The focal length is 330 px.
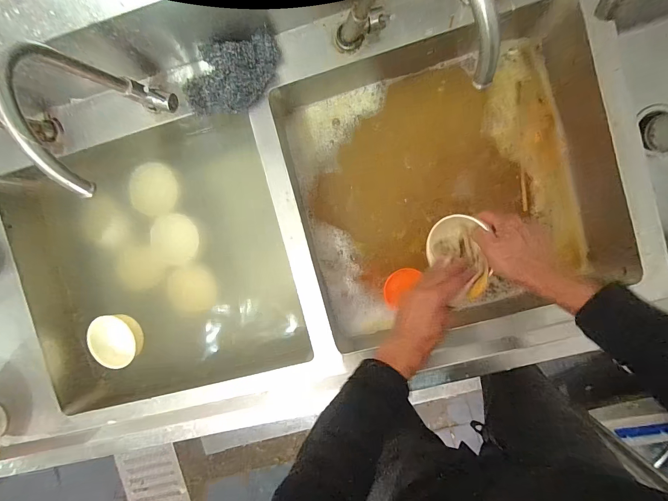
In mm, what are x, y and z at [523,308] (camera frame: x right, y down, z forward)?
(363, 110, 624)

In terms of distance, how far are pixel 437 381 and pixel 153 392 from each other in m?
0.63

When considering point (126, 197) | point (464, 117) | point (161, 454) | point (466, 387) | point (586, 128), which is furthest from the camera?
point (161, 454)

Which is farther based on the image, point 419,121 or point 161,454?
point 161,454

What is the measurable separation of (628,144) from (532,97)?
7.53 inches

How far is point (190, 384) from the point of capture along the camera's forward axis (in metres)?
0.78

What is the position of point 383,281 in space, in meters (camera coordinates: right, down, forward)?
(0.101, 0.061, 0.655)

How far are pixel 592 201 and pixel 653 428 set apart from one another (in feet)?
1.28

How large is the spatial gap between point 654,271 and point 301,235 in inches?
22.21

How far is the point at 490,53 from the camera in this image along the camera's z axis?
30.5 centimetres

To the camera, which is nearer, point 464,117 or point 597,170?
point 597,170

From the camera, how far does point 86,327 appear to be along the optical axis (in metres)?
0.70

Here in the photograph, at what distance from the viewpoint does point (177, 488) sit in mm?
1569

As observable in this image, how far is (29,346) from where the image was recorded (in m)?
0.63

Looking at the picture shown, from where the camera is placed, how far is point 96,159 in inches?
25.16

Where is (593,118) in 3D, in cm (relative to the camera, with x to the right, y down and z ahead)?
(41.6, -21.1, 52.3)

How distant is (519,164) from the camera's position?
62.6 centimetres

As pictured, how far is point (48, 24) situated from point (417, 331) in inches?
24.19

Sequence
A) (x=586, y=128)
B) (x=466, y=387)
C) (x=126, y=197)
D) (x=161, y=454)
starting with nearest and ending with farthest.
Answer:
(x=586, y=128) < (x=126, y=197) < (x=466, y=387) < (x=161, y=454)

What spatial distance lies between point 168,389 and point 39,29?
2.274ft

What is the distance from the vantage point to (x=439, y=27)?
0.52m

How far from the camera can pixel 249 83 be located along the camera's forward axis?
0.51 m

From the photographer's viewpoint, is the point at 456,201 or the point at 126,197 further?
the point at 126,197
